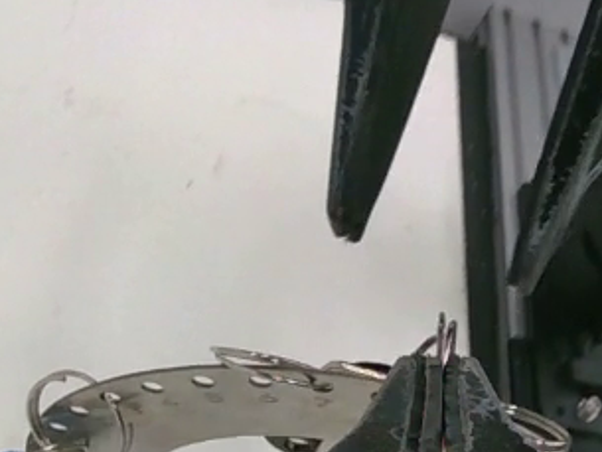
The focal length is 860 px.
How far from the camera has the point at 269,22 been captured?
0.646m

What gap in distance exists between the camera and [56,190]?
505mm

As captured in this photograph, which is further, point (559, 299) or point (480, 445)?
point (559, 299)

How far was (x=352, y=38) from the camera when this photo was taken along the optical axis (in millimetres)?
159

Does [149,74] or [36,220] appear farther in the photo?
[149,74]

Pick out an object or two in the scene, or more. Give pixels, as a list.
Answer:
- shared keyring [180,403]

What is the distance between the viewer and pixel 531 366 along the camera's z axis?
0.527m

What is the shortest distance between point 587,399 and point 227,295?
23.1 centimetres

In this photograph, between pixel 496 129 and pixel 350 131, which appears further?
pixel 496 129

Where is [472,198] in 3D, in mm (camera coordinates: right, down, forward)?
(124, -20, 607)

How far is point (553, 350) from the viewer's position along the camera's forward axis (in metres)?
0.534

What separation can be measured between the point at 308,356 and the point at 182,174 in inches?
5.39

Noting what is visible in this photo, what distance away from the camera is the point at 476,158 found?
2.078ft

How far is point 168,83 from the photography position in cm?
57.9

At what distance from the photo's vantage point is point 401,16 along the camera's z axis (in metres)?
0.161

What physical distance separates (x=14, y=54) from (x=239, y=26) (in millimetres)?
155

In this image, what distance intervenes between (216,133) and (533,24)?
349mm

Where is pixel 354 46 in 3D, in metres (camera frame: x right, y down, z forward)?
(0.010, -0.033, 0.159)
